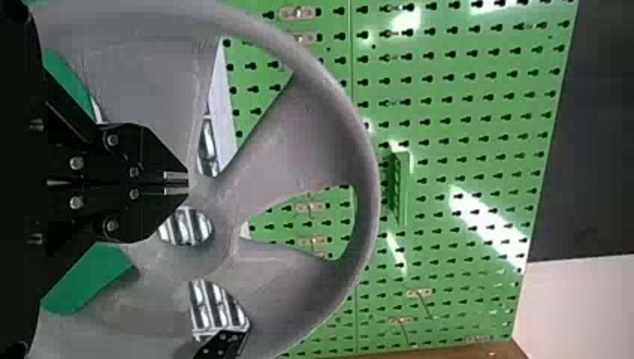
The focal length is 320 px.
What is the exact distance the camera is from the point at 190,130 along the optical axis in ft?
0.665

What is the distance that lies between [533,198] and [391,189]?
0.391 metres

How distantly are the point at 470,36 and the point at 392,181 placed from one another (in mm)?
365

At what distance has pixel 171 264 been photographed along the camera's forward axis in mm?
233

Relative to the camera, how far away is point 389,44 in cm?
70.5

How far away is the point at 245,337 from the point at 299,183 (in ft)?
0.509

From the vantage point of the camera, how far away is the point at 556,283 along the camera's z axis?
1060mm

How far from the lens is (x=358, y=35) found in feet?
2.330

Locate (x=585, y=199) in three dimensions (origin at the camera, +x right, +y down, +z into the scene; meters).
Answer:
(0.790, 0.052, 0.937)

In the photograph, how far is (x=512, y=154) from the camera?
804 mm

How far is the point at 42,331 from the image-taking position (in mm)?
236

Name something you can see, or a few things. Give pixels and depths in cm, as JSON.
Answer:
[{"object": "wheel", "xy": [289, 141], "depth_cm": 23.2}]

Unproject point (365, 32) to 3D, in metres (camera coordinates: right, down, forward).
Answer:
(0.109, -0.330, 0.708)

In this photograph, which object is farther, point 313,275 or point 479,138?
point 479,138

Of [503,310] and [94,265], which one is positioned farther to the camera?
[503,310]

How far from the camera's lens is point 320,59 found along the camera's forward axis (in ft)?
2.338

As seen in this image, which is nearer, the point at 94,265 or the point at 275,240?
the point at 94,265

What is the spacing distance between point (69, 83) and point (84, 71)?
1.488 ft
